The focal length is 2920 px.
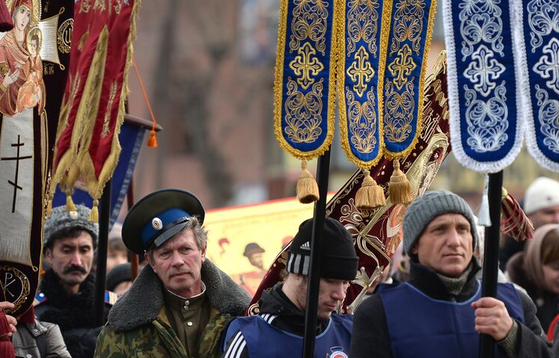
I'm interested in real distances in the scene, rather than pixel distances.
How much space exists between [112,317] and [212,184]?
43.3 m

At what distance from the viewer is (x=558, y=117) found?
31.9 ft

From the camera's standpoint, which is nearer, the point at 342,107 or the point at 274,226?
the point at 342,107

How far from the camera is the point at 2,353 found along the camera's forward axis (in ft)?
39.5

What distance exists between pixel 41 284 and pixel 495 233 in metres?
5.66

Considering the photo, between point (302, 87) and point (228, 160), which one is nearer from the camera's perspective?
point (302, 87)

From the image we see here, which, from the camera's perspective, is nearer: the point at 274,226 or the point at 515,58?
the point at 515,58

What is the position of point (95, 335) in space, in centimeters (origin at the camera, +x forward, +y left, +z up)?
(1462, 92, -78)

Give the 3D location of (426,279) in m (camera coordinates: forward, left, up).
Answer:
(10.48, -0.53, -0.36)

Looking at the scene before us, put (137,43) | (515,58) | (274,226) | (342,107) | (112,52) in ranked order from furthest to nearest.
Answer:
(137,43)
(274,226)
(112,52)
(342,107)
(515,58)

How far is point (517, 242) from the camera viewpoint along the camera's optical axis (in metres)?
18.2

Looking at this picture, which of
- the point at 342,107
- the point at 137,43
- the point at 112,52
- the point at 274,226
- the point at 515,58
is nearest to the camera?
the point at 515,58

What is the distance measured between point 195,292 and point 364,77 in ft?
3.60

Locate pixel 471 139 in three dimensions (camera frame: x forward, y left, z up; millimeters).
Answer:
(9918, -650, 135)

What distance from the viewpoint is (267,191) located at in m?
55.1

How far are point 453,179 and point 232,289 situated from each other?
43.0 metres

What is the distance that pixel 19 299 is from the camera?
12302 millimetres

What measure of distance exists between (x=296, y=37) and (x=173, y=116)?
42879mm

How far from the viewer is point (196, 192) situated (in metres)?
54.6

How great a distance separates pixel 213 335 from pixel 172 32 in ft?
137

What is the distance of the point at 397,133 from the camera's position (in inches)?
473

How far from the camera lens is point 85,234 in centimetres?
1506

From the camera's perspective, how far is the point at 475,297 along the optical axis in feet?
34.7
